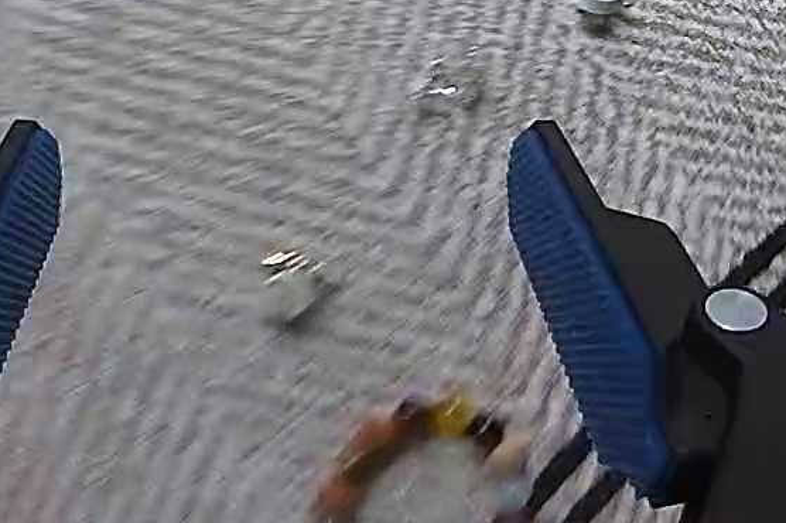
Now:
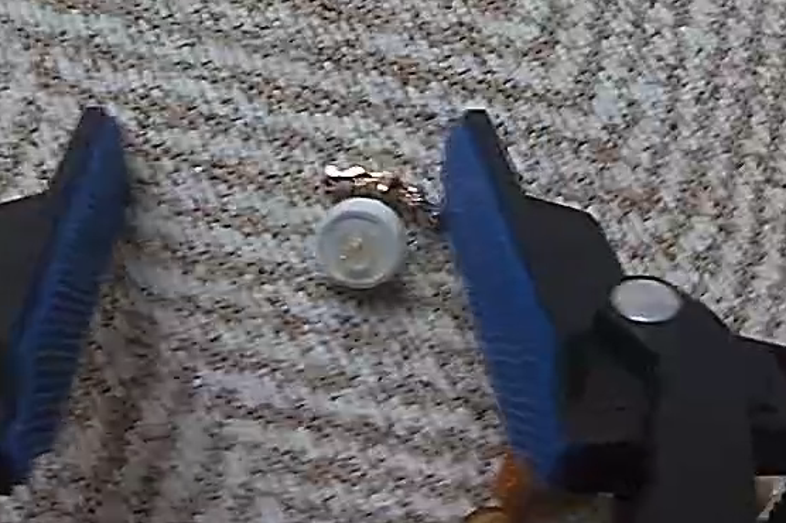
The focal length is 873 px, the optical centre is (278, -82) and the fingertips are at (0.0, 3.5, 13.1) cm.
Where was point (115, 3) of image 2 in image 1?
[148, 159]
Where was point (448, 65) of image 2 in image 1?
[336, 201]
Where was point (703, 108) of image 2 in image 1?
[491, 231]
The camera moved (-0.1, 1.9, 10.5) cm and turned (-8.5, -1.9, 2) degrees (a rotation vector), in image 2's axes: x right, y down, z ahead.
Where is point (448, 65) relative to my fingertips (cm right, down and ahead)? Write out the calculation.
Match in image 1: (336, 201)
Lens distortion: small
With the camera's turn undone = (336, 201) rotated by (8.5, 1.9, -2) degrees = (370, 62)
Parallax in x = 370 - 448 = -78 px
Pixels from centre = 370 - 278 = 92 px
Depth = (focal length * move right - pixels from centre * move ahead) / parallax = (873 * (-0.1) - 92 * 10.5) / (-78) = (-87.3 - 966) / (-78) = -1053.3 / (-78) = 13.5 cm
Right of the camera = (x - centre x) * depth / focal length = (448 - 278) * 13.5 / 873 = 2.6 cm
Down from the camera = (y - centre y) * depth / focal length = (65 - (-82)) * 13.5 / 873 = 2.3 cm
Offset = (right, down, depth) - fingertips = (2.6, 2.3, 13.5) - (0.0, 3.5, 13.1) = (2.6, -1.2, 0.4) cm
Between the fingers? maybe
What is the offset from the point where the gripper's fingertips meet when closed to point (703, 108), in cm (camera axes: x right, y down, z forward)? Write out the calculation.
Match in image 1: (491, 231)
Lens distortion: too large to triangulate
Depth ~ 13.0 cm
Right of the camera ~ 7.0 cm
Down from the camera ~ 3.2 cm
Offset = (right, down, depth) - fingertips = (7.0, 3.2, 13.0) - (0.0, 3.5, 13.1) = (7.0, -0.3, -0.1) cm
Between the fingers? no
